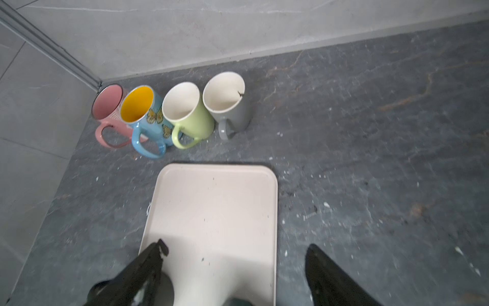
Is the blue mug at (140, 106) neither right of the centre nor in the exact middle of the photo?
yes

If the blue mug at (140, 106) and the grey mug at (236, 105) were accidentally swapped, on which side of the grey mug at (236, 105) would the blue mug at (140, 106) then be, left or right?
right

